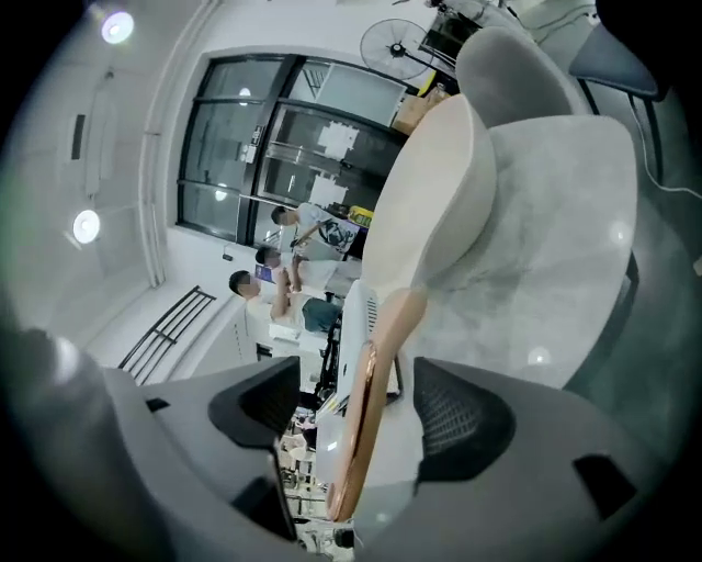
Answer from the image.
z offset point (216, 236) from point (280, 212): 123 centimetres
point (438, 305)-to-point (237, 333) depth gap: 317 centimetres
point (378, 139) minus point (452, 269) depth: 179 centimetres
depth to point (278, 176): 226 centimetres
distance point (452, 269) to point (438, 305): 5 centimetres
